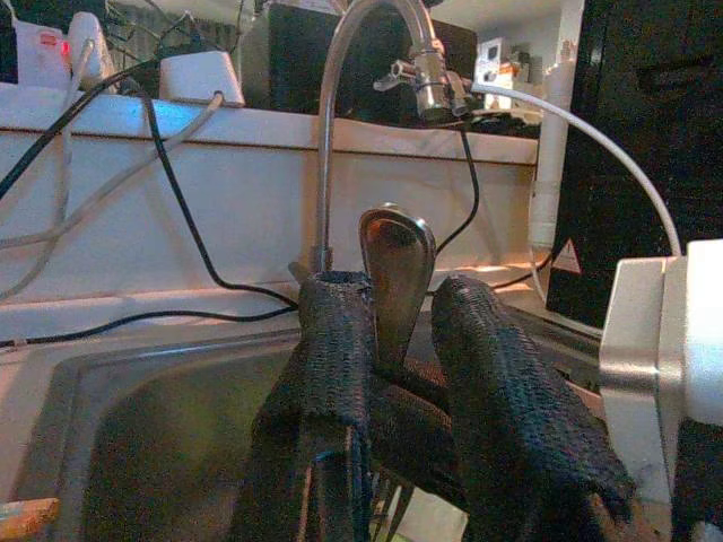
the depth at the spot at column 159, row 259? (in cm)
49.4 centimeters from the camera.
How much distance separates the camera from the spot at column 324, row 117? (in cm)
I'd say 49.7 centimeters.
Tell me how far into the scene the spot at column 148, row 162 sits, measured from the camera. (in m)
0.415 meters, roughly.
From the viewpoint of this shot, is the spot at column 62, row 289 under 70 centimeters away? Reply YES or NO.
YES
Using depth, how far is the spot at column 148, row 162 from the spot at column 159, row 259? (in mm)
Roughly 120 millimeters.
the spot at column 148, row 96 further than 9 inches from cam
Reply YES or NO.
YES
